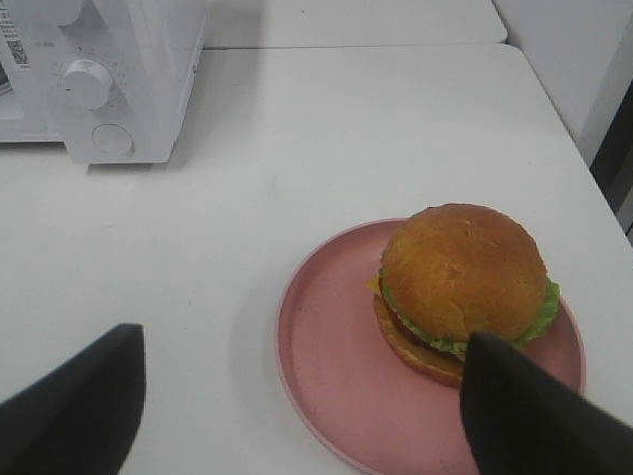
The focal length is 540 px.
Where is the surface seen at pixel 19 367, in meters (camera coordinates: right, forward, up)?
(-0.213, 0.393, -0.093)

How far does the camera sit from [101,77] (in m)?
0.438

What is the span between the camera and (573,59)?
0.570 m

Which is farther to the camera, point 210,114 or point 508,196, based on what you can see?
point 210,114

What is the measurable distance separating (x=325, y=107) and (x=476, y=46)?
0.756 ft

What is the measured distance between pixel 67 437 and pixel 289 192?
0.442 m

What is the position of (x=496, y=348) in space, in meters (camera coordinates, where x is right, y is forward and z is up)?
(0.038, 0.117, -0.023)

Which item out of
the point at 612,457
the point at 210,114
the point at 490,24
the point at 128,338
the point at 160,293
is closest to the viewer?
the point at 612,457

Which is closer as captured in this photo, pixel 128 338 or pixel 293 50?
pixel 128 338

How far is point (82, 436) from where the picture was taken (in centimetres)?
8.2

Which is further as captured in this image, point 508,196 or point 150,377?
point 508,196

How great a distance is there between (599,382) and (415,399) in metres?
0.129

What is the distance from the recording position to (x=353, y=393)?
1.216ft

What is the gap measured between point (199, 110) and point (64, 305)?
0.886 feet

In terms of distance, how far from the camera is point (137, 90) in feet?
1.515

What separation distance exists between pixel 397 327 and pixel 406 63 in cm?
39.9

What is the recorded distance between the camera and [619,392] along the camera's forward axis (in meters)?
0.376

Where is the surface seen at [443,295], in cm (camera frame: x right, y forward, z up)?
(7.6, 32.6, -3.5)

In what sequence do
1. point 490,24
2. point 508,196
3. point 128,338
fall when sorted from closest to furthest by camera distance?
1. point 128,338
2. point 508,196
3. point 490,24

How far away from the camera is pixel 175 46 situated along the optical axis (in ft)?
1.767

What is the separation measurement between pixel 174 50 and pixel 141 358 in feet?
1.582

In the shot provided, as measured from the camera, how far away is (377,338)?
1.309 ft

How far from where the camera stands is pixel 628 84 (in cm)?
52.1
